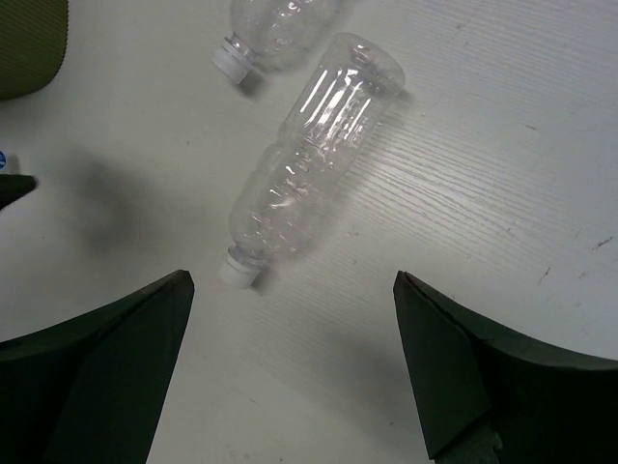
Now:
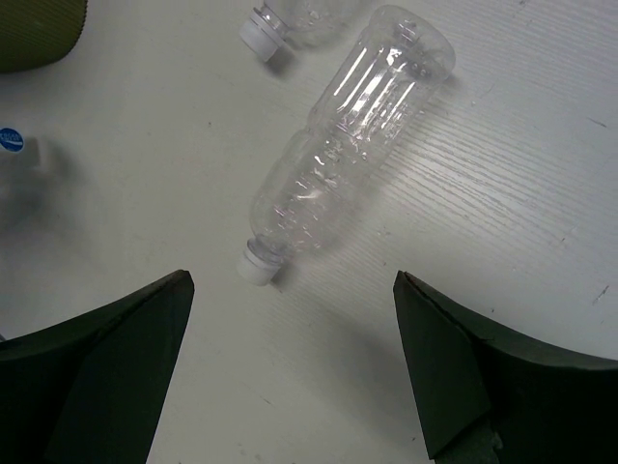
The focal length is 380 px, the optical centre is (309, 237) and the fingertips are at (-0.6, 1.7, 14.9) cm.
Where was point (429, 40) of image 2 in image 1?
[381, 61]
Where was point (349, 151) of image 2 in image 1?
[317, 161]
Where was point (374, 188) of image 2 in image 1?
[341, 193]
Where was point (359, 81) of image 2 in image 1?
[322, 99]
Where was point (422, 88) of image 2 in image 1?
[378, 103]
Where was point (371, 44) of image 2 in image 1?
[331, 67]
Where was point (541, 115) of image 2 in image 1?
[481, 122]
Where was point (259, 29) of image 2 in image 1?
[230, 56]
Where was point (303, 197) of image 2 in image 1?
[278, 205]
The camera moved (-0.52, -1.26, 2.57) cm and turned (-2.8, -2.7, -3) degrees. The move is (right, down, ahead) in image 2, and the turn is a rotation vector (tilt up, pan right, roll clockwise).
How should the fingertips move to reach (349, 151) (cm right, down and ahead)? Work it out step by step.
Same point in image 1: (317, 161)
Lens distortion: small
With the camera's turn undone = (317, 161) rotated by (2.8, 2.7, 3) degrees = (340, 142)
Shift in x = 340 - 349 = -9 px, too small to triangulate
Depth ~ 29.6 cm
Right of the camera = (x - centre x) * depth / focal length = (349 - 309) * 29.6 / 380 = 3.1 cm
Down from the camera = (y - centre y) * depth / focal length = (151 - 237) * 29.6 / 380 = -6.7 cm
From the fingertips = (right, down, depth) - fingertips = (3.1, -6.7, 29.6) - (-0.6, 1.7, 14.9) = (3.7, -8.4, 14.7) cm
Would closing now pinch that exact spot? no
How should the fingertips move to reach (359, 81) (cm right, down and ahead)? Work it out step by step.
Same point in image 1: (322, 99)
Lens distortion: small
With the camera's turn undone = (322, 99) rotated by (2.8, 2.7, 3) degrees = (348, 78)
Shift in x = 348 - 359 = -11 px
Pixels from centre = 348 - 309 = 39 px
Depth = (focal length * move right - pixels from centre * move ahead) / shift = (380 * (-0.52) - 39 * 2.57) / (-11) = (-197.6 - 100.23) / (-11) = -297.83 / (-11) = 27.1 cm
Right of the camera = (x - centre x) * depth / focal length = (359 - 309) * 27.1 / 380 = 3.6 cm
Down from the camera = (y - centre y) * depth / focal length = (81 - 237) * 27.1 / 380 = -11.1 cm
From the fingertips = (right, down, depth) - fingertips = (3.6, -11.1, 27.1) - (-0.6, 1.7, 14.9) = (4.2, -12.8, 12.2) cm
Would closing now pinch that exact spot? no
